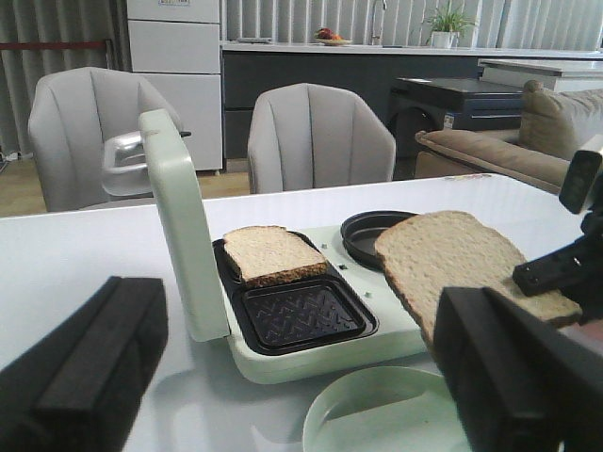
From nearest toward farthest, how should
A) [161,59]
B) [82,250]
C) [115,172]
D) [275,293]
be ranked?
[115,172], [275,293], [82,250], [161,59]

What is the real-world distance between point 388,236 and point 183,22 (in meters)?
2.934

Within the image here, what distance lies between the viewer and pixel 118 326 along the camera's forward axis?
0.268 feet

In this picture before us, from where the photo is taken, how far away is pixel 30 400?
0.209 feet

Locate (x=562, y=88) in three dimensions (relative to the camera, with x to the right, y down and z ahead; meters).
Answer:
(1.269, -0.573, 2.279)

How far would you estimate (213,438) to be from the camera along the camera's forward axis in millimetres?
401

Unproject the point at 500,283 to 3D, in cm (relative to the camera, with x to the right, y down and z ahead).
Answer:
(14.4, 5.7, 33.8)

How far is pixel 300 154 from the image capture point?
1469mm

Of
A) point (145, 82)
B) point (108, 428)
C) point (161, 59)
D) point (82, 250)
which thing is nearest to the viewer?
point (108, 428)

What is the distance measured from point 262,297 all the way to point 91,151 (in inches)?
51.56

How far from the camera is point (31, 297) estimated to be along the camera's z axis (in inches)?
23.15

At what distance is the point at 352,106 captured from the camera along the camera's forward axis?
4.861ft

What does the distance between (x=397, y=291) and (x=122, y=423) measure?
12.00 inches

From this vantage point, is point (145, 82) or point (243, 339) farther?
point (145, 82)

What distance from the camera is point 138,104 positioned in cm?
163.6

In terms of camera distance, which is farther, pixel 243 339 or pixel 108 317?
pixel 243 339

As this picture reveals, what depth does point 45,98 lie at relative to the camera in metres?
1.470

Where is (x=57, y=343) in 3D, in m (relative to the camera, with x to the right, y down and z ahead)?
(-0.040, 0.022, 0.076)

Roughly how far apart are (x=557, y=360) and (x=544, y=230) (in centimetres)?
88.0

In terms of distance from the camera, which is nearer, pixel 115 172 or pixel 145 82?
pixel 115 172

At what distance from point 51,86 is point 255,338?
1401 millimetres

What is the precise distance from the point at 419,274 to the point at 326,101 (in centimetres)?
118.8

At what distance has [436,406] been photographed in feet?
1.442
